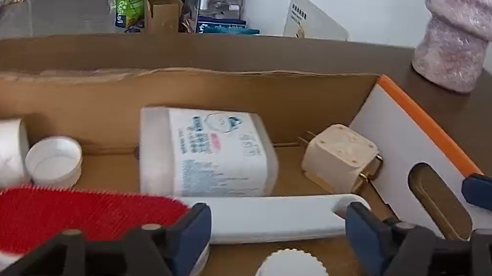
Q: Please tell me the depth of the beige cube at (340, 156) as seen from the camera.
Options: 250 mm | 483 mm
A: 250 mm
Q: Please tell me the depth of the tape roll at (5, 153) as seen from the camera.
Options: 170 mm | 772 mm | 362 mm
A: 170 mm
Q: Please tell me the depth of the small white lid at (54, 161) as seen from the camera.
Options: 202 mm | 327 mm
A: 202 mm
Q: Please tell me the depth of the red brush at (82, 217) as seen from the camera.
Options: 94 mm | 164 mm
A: 164 mm
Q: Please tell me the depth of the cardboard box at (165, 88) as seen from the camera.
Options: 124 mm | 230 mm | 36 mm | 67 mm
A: 230 mm
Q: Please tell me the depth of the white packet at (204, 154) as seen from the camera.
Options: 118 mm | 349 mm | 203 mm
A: 203 mm
